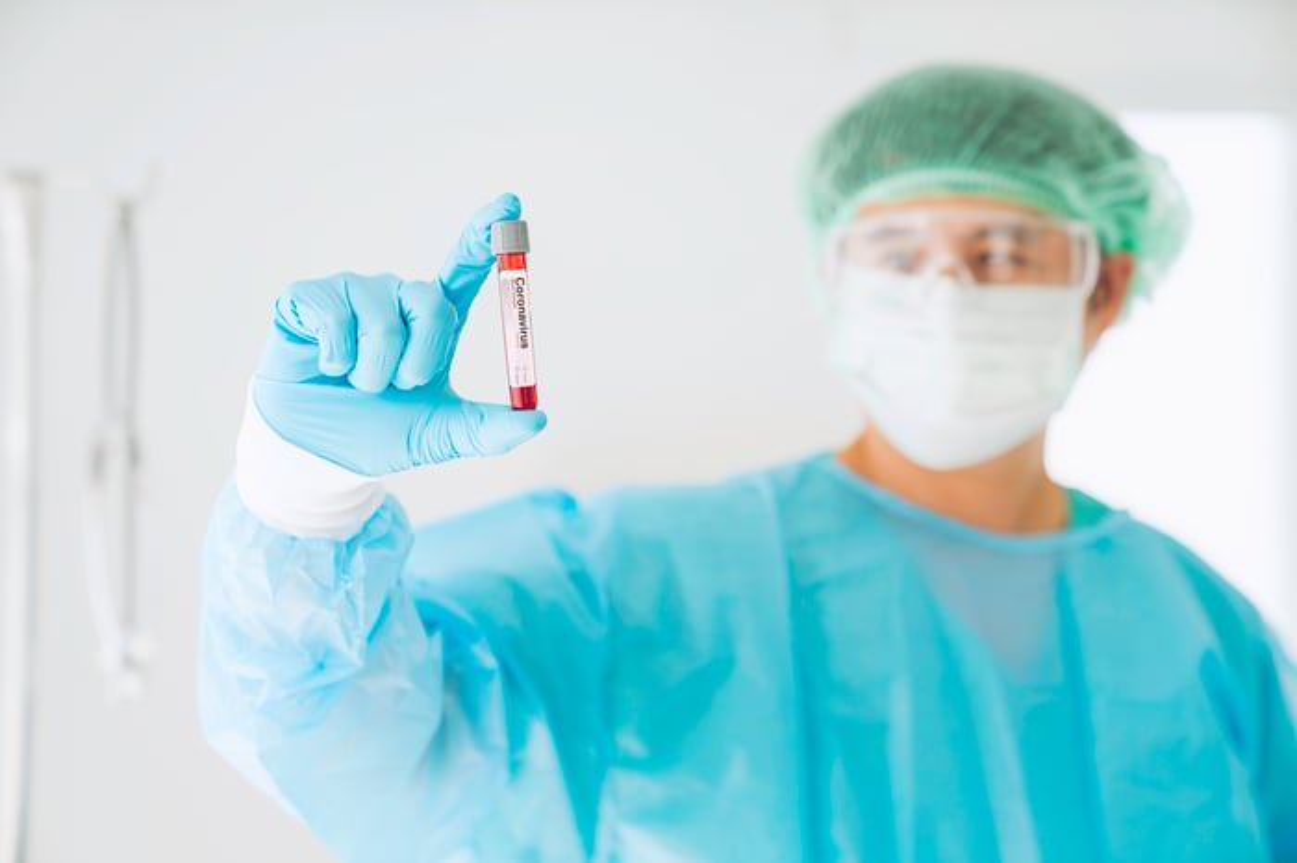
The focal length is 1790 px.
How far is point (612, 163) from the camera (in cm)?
125.4
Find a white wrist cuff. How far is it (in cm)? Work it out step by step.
Pixel: (299, 486)
Edges: (238, 449), (364, 523)
Size in the image = √((364 - 238)² + (523 - 449)²) = 146 px
Physical size ≈ 6.7 cm
Depth = focal length × physical size / size in the image = 1790 × 6.7 / 146 = 82.1 cm
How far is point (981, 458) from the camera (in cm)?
108.9
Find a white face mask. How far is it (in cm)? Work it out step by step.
Pixel: (957, 360)
Edges: (831, 347), (1077, 373)
Size in the image = √((1077 - 831)² + (373 - 347)²) = 247 px
Physical size ≈ 14.7 cm
Depth = focal length × physical size / size in the image = 1790 × 14.7 / 247 = 106.5 cm
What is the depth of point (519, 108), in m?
1.24
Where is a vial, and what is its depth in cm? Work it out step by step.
Pixel: (516, 310)
Edges: (510, 221), (525, 410)
Size in the image = √((525 - 510)² + (410 - 221)²) = 190 px
Physical size ≈ 8.4 cm
Depth = focal length × physical size / size in the image = 1790 × 8.4 / 190 = 79.1 cm
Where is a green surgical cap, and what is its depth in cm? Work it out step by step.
Pixel: (999, 160)
Edges: (825, 130), (1181, 193)
Size in the image = √((1181 - 825)² + (193 - 130)²) = 362 px
Physical size ≈ 22.2 cm
Depth = focal length × physical size / size in the image = 1790 × 22.2 / 362 = 109.8 cm
